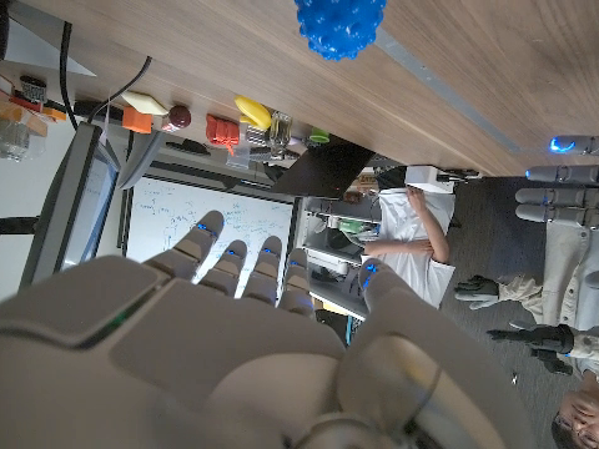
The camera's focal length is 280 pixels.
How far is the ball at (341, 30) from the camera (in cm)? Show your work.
Actual size ≈ 5.1 cm
Opposite edges: (300, 30), (376, 30)
Apparent size = 376 − 300 = 76 px
Depth = focal length × actual size ÷ apparent size = 280 × 5.1 ÷ 76 = 18.8 cm
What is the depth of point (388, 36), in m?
0.264
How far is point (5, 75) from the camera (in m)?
0.695
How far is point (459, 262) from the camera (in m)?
1.897
